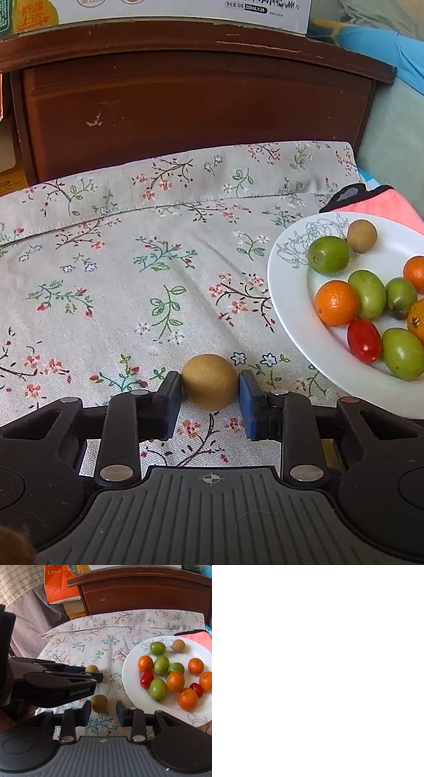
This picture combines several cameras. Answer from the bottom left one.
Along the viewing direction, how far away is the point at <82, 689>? Measured from the camera, the point at <82, 689> is 118 mm away.
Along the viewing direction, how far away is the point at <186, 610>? Measured from the camera, the point at <186, 610> is 292 mm away.
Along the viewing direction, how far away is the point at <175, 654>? Measured from the camera, the point at <175, 654> is 218 mm away.
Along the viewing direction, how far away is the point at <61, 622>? Measured from the camera, the point at <61, 622> is 553 mm away.
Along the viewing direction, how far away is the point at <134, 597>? Measured from the camera, the point at <134, 597> is 307 mm away.
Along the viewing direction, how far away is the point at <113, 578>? Measured from the camera, the point at <113, 578> is 272 mm away.
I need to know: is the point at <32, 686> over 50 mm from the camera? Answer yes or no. Yes.
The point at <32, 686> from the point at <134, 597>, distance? The 3D distance between the point at <32, 686> and the point at <134, 597> comes to 355 mm.
